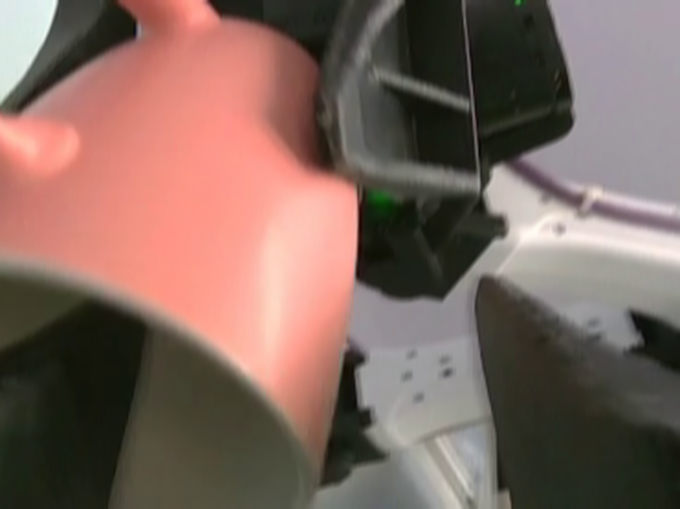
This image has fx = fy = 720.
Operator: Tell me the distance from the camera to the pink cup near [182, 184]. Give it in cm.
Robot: Maybe 10.8 centimetres.
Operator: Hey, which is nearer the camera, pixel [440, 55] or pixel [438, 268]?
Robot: Pixel [440, 55] is closer to the camera.
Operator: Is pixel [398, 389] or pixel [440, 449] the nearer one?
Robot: That would be pixel [398, 389].
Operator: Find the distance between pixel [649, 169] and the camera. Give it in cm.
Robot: Around 76.3 centimetres.
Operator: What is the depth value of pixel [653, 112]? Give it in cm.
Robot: Roughly 73.2 centimetres from the viewpoint.
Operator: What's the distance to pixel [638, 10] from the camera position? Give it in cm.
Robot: Somewhere near 68.5 centimetres.
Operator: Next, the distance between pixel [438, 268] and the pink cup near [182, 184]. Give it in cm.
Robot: Approximately 24.4 centimetres.
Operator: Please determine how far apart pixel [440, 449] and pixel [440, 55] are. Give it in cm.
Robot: 93.3 centimetres
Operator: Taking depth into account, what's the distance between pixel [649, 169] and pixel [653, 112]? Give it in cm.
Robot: Estimated: 6.3 centimetres.
